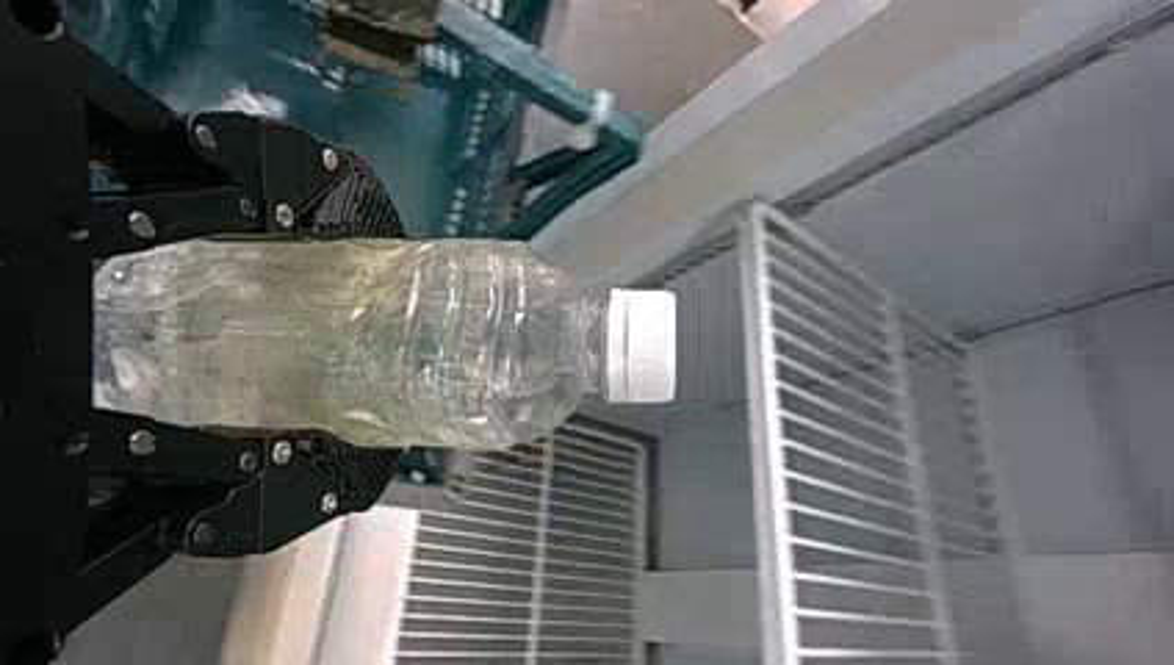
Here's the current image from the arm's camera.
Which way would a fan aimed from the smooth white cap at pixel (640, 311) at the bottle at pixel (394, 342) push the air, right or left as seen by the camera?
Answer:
Left.
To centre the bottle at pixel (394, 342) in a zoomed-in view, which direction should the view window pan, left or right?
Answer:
Left.
